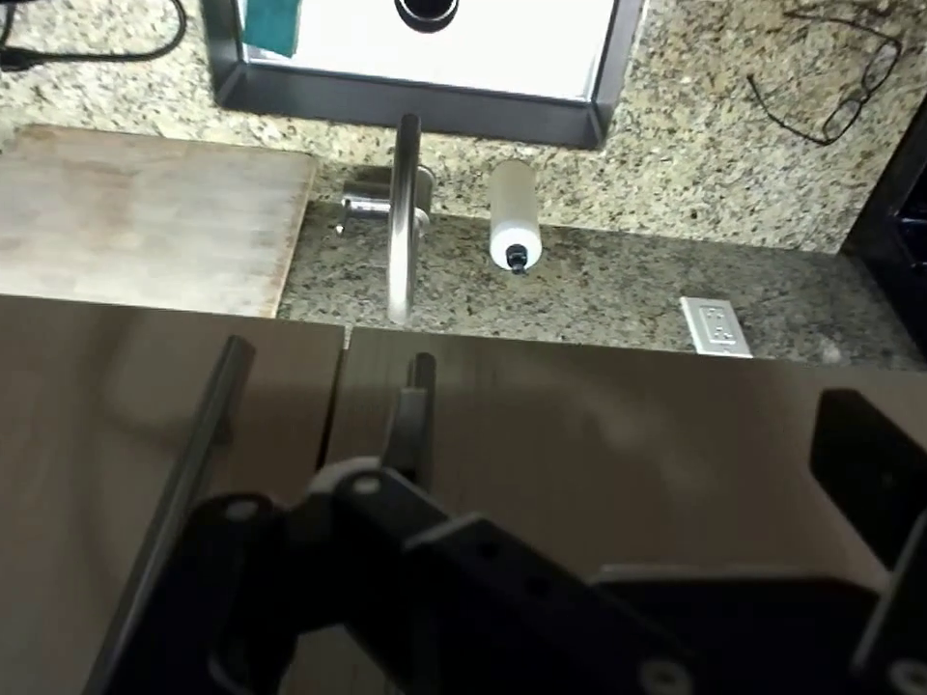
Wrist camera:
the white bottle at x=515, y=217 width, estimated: 6.0 centimetres.
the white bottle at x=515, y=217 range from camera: 87.0 centimetres.
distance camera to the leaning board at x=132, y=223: 83.3 centimetres.
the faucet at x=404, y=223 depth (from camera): 64.9 centimetres.
